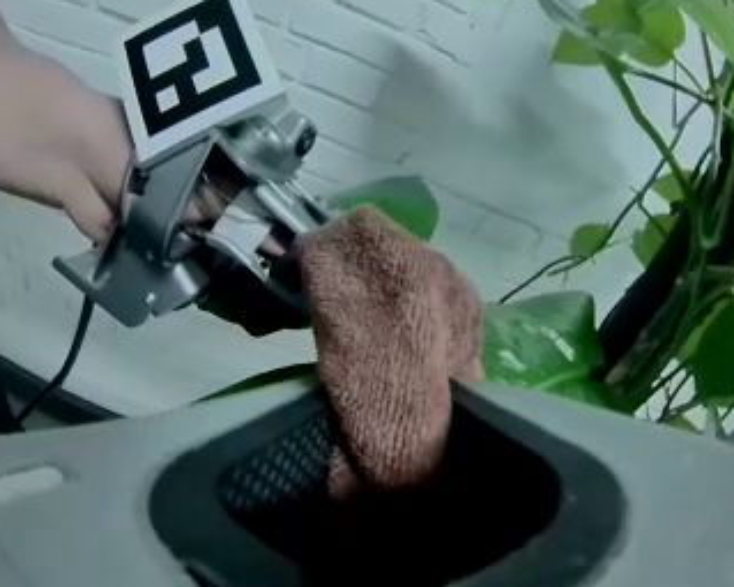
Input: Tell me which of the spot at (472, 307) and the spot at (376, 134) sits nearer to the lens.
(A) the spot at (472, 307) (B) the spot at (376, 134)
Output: A
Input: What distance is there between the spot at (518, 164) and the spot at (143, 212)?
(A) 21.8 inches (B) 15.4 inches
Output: A
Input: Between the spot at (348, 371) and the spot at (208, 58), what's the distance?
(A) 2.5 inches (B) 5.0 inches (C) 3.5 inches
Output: B
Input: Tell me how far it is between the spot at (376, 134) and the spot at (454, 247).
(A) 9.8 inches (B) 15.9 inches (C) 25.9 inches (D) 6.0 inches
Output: A
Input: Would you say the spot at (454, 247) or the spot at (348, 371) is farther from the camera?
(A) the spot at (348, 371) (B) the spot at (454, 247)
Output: B
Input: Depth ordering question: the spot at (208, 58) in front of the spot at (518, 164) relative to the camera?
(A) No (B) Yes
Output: B
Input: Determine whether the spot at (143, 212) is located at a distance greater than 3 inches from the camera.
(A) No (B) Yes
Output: B
